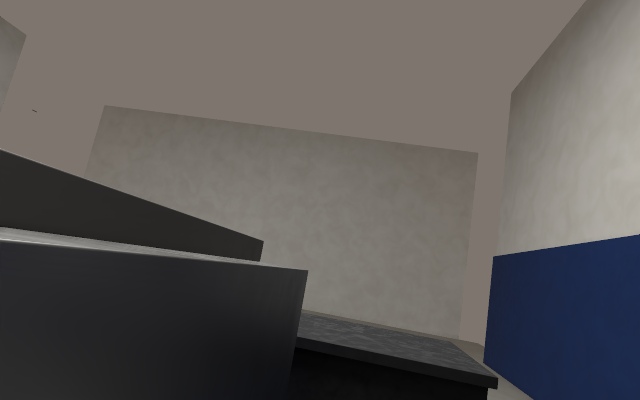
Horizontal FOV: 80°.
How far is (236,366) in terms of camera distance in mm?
491

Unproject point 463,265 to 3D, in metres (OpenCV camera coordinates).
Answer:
(3.011, 1.374, 7.997)

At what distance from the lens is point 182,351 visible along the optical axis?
1.075 feet

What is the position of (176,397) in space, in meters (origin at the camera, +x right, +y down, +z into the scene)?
(-0.124, 0.171, 0.330)

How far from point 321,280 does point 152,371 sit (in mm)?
8144

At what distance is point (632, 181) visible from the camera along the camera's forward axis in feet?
9.648

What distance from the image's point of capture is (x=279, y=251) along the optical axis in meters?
8.488

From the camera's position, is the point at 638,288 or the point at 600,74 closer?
the point at 638,288

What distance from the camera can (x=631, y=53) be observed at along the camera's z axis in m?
3.200

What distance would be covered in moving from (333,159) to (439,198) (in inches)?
98.73

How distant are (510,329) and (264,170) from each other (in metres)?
6.006

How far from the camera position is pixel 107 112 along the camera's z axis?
9.671 m

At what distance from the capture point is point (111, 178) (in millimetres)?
9298

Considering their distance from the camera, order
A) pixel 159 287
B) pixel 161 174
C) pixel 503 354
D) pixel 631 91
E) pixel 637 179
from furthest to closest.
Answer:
1. pixel 161 174
2. pixel 503 354
3. pixel 631 91
4. pixel 637 179
5. pixel 159 287

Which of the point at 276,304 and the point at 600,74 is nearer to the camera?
the point at 276,304

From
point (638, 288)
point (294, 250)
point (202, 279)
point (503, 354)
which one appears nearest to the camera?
point (202, 279)

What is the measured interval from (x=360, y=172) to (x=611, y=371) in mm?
6257

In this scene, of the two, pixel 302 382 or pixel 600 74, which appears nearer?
pixel 302 382

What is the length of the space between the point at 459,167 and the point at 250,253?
829.3 cm

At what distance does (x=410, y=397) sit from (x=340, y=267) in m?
7.149

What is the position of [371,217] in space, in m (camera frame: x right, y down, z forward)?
(1.136, 0.386, 8.408)

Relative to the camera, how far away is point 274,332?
692mm

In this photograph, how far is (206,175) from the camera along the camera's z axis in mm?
9036
